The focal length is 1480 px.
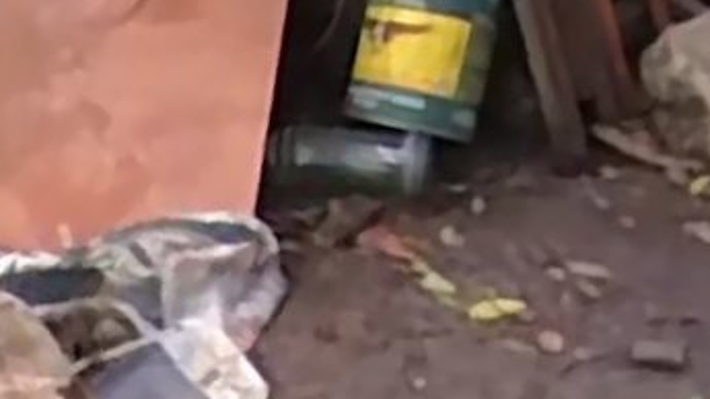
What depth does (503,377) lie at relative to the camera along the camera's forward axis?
5.039ft

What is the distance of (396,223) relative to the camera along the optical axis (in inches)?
68.26

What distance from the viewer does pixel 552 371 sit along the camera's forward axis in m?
1.50

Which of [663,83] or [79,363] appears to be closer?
[79,363]

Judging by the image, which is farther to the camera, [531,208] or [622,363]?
[531,208]

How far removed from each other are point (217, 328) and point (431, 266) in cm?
30.1

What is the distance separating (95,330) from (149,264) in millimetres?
113

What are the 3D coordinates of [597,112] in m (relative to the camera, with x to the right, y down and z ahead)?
(0.320, -0.115, 1.969)

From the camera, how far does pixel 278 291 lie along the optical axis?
156.4cm

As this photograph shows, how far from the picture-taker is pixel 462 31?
68.91 inches

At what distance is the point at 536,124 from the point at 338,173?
0.38m

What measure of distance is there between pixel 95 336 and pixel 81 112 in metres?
0.36

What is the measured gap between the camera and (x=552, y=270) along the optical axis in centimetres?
164.3

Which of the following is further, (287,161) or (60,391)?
(287,161)

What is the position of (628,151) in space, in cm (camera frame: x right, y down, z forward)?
(34.9, -6.2, 190.4)

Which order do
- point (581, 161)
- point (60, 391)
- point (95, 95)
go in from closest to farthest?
point (60, 391) → point (95, 95) → point (581, 161)

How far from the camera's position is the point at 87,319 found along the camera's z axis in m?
1.39

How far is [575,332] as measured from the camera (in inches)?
61.10

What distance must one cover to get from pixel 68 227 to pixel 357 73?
41.3cm

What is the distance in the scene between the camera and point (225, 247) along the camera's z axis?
152.1cm

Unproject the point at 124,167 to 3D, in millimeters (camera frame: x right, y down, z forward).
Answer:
(-260, -36, 1658)

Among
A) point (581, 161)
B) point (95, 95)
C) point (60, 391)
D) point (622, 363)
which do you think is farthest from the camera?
point (581, 161)

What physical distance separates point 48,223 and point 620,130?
29.91 inches
